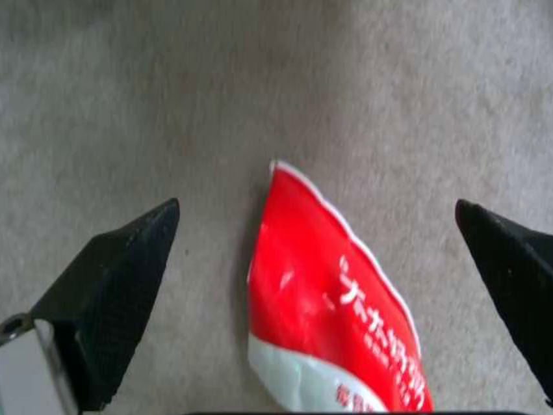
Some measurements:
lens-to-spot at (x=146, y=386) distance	8 in
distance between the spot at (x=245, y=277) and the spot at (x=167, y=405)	3 in
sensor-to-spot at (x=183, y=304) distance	8 in
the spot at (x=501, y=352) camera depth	12 in
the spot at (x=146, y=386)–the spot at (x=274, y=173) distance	5 in
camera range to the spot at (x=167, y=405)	8 in
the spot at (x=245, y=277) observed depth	9 in
